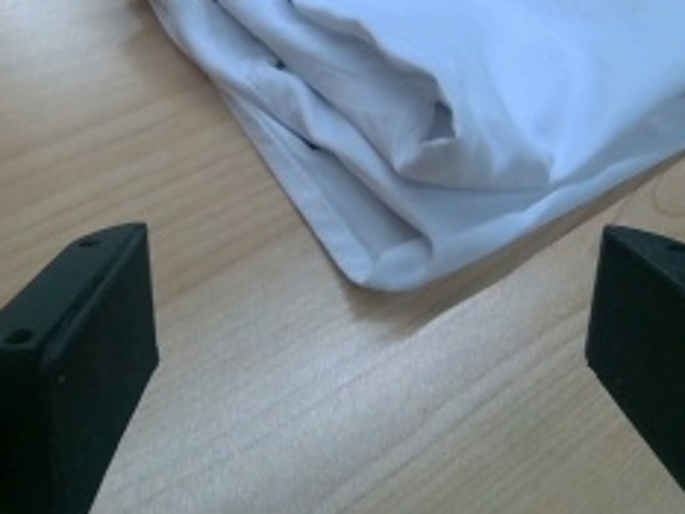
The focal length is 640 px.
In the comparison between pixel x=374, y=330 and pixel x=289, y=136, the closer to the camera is pixel x=374, y=330.
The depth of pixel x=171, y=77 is 22.7 cm.
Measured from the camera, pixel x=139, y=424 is 15.1 cm away.
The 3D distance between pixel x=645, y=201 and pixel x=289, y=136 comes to 11.7 cm.
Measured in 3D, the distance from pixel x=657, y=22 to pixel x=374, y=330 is 14.6 cm.
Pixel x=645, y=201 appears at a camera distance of 21.0 cm.
